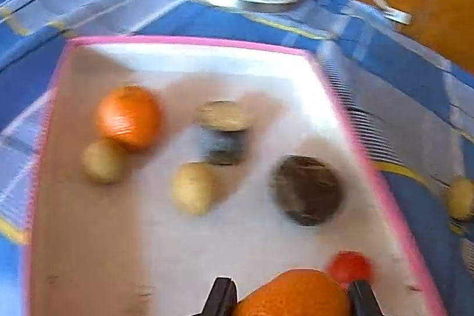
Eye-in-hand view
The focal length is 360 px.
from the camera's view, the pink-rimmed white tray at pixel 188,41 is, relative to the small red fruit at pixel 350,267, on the left.
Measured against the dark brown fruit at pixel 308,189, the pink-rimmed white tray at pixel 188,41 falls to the left in the image.
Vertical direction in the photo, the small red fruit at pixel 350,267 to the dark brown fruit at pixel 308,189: up.
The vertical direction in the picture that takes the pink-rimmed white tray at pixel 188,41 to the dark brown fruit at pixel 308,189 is down.
